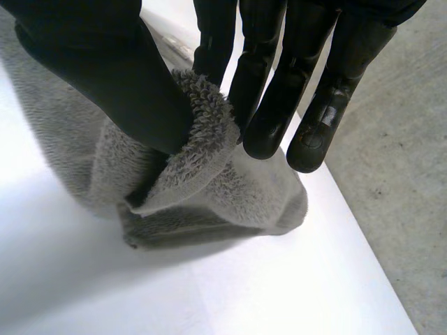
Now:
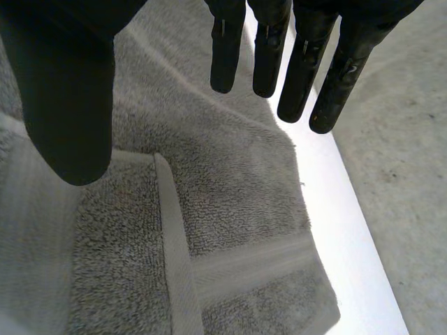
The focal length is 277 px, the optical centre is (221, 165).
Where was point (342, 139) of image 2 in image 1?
[334, 167]
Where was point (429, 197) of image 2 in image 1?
[409, 207]
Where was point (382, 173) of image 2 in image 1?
[370, 192]
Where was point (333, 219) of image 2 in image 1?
[338, 236]
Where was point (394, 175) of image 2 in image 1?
[379, 193]
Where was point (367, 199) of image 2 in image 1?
[361, 214]
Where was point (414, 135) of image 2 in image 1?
[390, 159]
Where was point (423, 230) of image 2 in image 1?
[408, 235]
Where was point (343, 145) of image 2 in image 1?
[336, 171]
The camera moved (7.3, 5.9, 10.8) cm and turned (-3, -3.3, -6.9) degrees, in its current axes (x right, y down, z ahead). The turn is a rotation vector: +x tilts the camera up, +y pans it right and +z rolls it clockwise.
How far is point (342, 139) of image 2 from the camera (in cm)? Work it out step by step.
Same point in image 1: (334, 167)
Lens distortion: small
With the camera's turn undone = (334, 167) rotated by (3, 3.3, 6.9) degrees = (353, 167)
Parallax in y = 167 − 139 = 28 px
Pixels from centre = 167 − 165 = 2 px
Depth = (focal length × move down − pixels from centre × move ahead) ÷ parallax = (277 × 5.9 − 2 × 10.8) ÷ 28 = (1634.3 − 21.6) ÷ 28 = 1612.7 ÷ 28 = 57.6 cm
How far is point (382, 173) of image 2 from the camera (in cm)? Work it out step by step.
Same point in image 1: (370, 192)
Lens distortion: small
With the camera's turn undone = (370, 192) rotated by (3, 3.3, 6.9) degrees = (387, 197)
Parallax in y = 197 − 173 = 24 px
Pixels from centre = 197 − 165 = 32 px
Depth = (focal length × move down − pixels from centre × move ahead) ÷ parallax = (277 × 5.9 − 32 × 10.8) ÷ 24 = (1634.3 − 345.6) ÷ 24 = 1288.7 ÷ 24 = 53.7 cm
